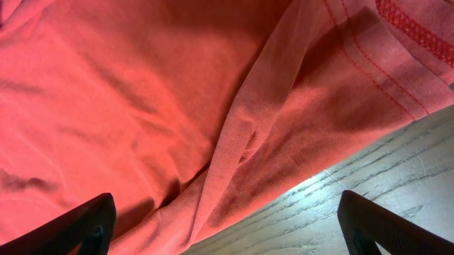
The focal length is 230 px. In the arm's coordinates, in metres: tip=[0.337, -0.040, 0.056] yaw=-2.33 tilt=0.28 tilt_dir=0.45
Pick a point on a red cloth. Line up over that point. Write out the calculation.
Red cloth: pixel (185, 103)
Spot straight below the gripper: (250, 149)
Gap right in the picture ≈ -0.047 m
Gap up in the picture ≈ 0.027 m
Picture right, in the arm's axes = (cos(yaw), sin(yaw)) = (cos(-2.33), sin(-2.33)) = (-0.688, -0.725)
Picture up, in the arm's axes = (-sin(yaw), cos(yaw)) = (0.725, -0.688)
Move = gap right × picture right + gap up × picture up = -0.047 × (-0.688, -0.725) + 0.027 × (0.725, -0.688) = (0.052, 0.015) m
Goal = tip + move = (0.337, -0.040) + (0.052, 0.015) = (0.389, -0.025) m
Length of the move = √(0.052² + 0.015²) = 0.054 m
Lined up before the move (within 0.02 m)? 0.054 ≥ 0.02, so no
